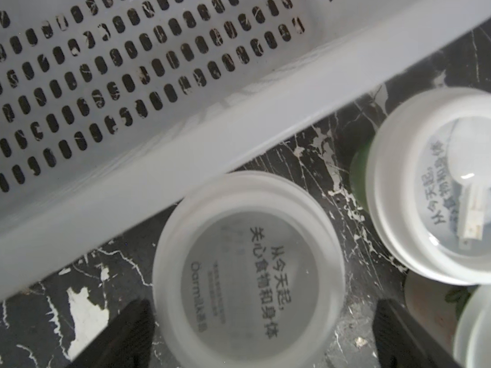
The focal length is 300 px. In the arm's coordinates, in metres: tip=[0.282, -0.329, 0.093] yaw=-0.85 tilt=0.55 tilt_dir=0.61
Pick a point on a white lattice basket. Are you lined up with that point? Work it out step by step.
White lattice basket: pixel (146, 27)
Spot straight below the gripper: (257, 248)
Gap right in the picture ≈ -0.064 m
Gap up in the picture ≈ 0.121 m
Picture right, in the arm's axes = (cos(yaw), sin(yaw)) = (cos(-0.85), sin(-0.85)) = (0.660, -0.751)
Picture up, in the arm's axes = (-sin(yaw), cos(yaw)) = (0.751, 0.660)
Move = gap right * picture right + gap up * picture up = -0.064 * (0.660, -0.751) + 0.121 * (0.751, 0.660) = (0.049, 0.128) m
Target = tip + move = (0.282, -0.329) + (0.049, 0.128) = (0.331, -0.201) m
Length of the move = sqrt(0.049^2 + 0.128^2) = 0.137 m
Lined up (within 0.02 m)? 0.137 >= 0.02, so no
